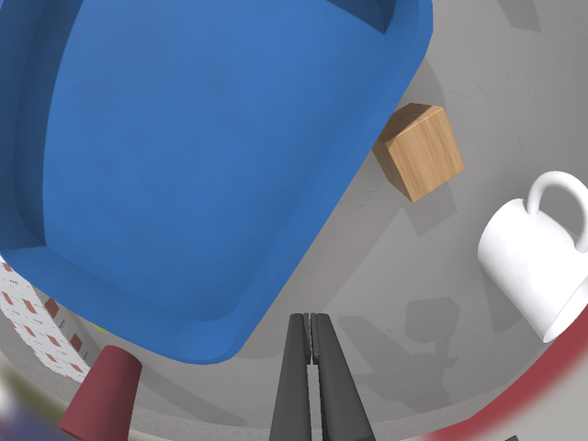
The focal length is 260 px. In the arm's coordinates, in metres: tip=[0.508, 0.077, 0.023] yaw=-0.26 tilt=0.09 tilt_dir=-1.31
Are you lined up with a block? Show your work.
Block: pixel (418, 150)
Where the gripper would land: (302, 267)
Error right in the image ~ 0.041 m
Error up in the image ~ 0.080 m
Image right, in the arm's axes = (cos(yaw), sin(yaw)) = (cos(-0.26), sin(-0.26)) = (0.966, -0.257)
Image up, in the arm's axes = (-sin(yaw), cos(yaw)) = (0.257, 0.966)
Move = error right * image right + error up * image up = 0.041 * (0.966, -0.257) + 0.080 * (0.257, 0.966) = (0.060, 0.067) m
New position = tip + move = (0.508, 0.077) + (0.060, 0.067) = (0.568, 0.144) m
Length of the move = sqrt(0.060**2 + 0.067**2) = 0.090 m
Lined up (within 0.02 m)? 0.090 >= 0.02, so no
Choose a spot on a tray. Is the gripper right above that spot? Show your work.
Tray: pixel (187, 151)
Where the gripper would land: (302, 267)
Error right in the image ~ -0.059 m
Error up in the image ~ 0.071 m
Image right, in the arm's axes = (cos(yaw), sin(yaw)) = (cos(-0.26), sin(-0.26)) = (0.966, -0.257)
Image up, in the arm's axes = (-sin(yaw), cos(yaw)) = (0.257, 0.966)
Move = error right * image right + error up * image up = -0.059 * (0.966, -0.257) + 0.071 * (0.257, 0.966) = (-0.039, 0.084) m
New position = tip + move = (0.508, 0.077) + (-0.039, 0.084) = (0.469, 0.161) m
Length of the move = sqrt((-0.039)**2 + 0.084**2) = 0.093 m
Lined up (within 0.02 m)? 0.093 >= 0.02, so no
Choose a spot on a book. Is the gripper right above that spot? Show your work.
Book: pixel (45, 326)
Where the gripper would land: (302, 267)
Error right in the image ~ -0.256 m
Error up in the image ~ -0.079 m
Image right, in the arm's axes = (cos(yaw), sin(yaw)) = (cos(-0.26), sin(-0.26)) = (0.966, -0.257)
Image up, in the arm's axes = (-sin(yaw), cos(yaw)) = (0.257, 0.966)
Move = error right * image right + error up * image up = -0.256 * (0.966, -0.257) + (-0.079) * (0.257, 0.966) = (-0.268, -0.011) m
New position = tip + move = (0.508, 0.077) + (-0.268, -0.011) = (0.240, 0.066) m
Length of the move = sqrt((-0.268)**2 + (-0.011)**2) = 0.268 m
Lined up (within 0.02 m)? 0.268 >= 0.02, so no
